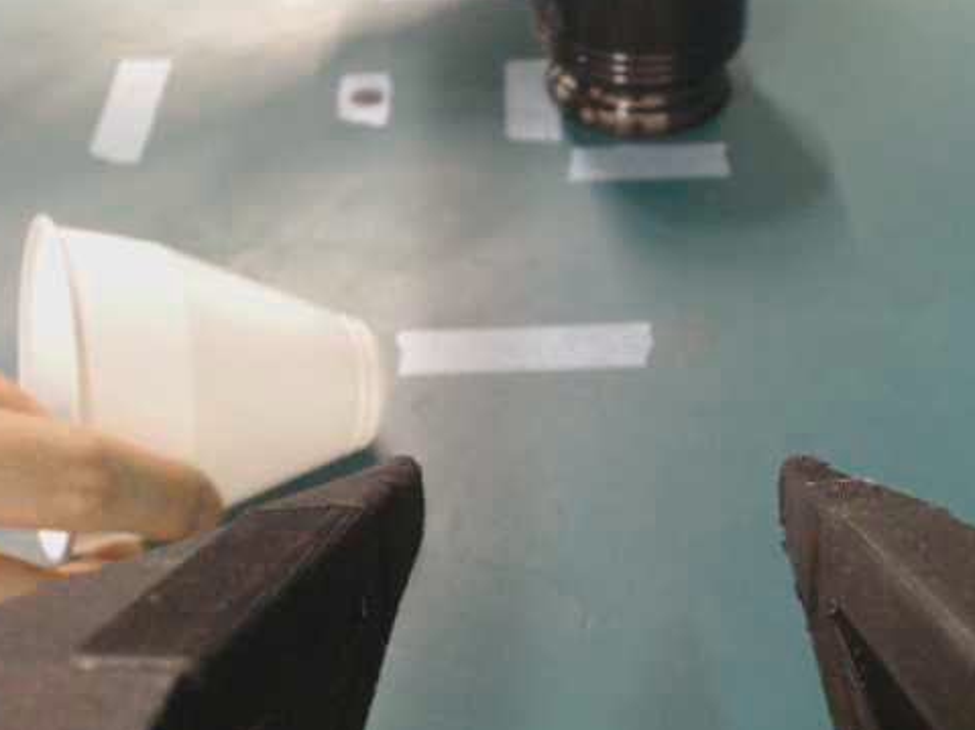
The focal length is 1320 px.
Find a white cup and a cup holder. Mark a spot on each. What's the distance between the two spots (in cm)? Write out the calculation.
White cup: at (196, 373), depth ≈ 28.0 cm
Cup holder: at (638, 27), depth ≈ 40.6 cm
Offset across the image ≈ 14.9 cm
Depth offset = 40.6 − 28.0 = 12.6 cm
Straight-line distance = √(offset across the image² + depth offset²) = √(14.9² + 12.6²) = 19.5 cm
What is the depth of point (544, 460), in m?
0.343
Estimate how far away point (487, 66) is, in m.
0.472
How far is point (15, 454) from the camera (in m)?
0.221
